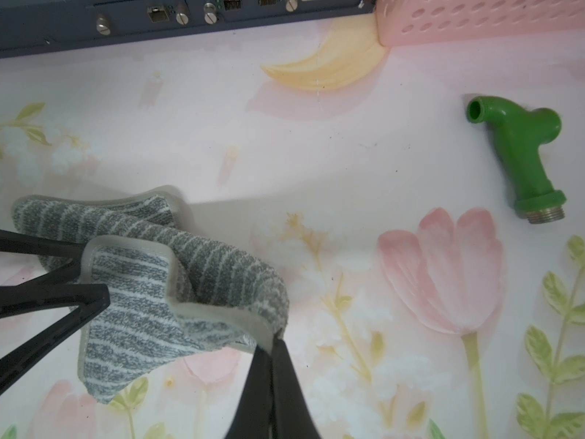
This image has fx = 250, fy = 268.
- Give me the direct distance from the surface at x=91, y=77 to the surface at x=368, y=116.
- The direct distance between the surface at x=91, y=77 and the surface at x=368, y=116 works out to 10.7 inches.
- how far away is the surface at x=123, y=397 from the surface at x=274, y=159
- Taking depth into account, the surface at x=274, y=159 and the surface at x=123, y=397 are 9.1 inches apart.
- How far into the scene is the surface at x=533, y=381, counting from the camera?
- From where the picture was taken, the surface at x=533, y=381 is about 8.8 inches away.
